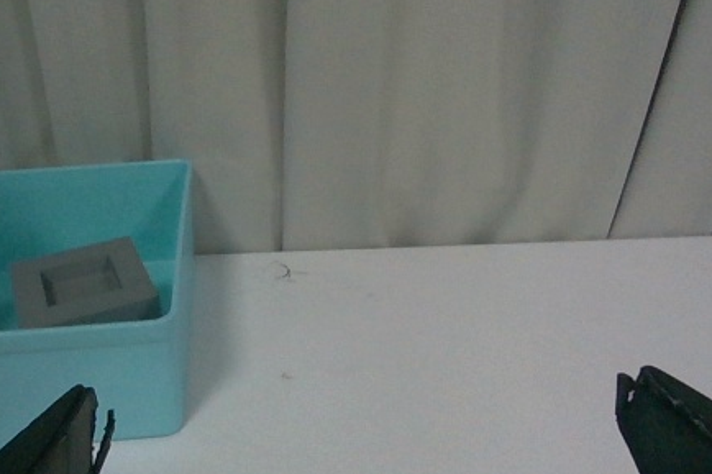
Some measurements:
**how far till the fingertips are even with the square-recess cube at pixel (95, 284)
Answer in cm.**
The square-recess cube at pixel (95, 284): 31cm.

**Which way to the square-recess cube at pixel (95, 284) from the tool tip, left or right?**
It's left for the square-recess cube at pixel (95, 284).

